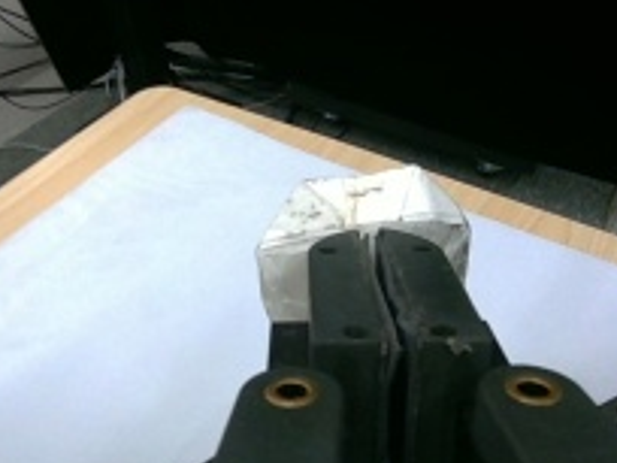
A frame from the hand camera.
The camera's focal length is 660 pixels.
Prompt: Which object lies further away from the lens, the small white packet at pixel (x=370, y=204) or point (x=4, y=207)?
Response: Point (x=4, y=207).

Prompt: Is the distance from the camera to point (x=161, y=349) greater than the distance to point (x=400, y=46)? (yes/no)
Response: No.

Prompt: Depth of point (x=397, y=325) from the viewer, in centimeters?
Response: 8.6 cm.

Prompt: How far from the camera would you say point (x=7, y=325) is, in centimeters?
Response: 35.8 cm.

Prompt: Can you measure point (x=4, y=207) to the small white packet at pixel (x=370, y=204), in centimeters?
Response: 37.8 cm.

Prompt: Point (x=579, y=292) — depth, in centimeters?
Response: 34.3 cm.

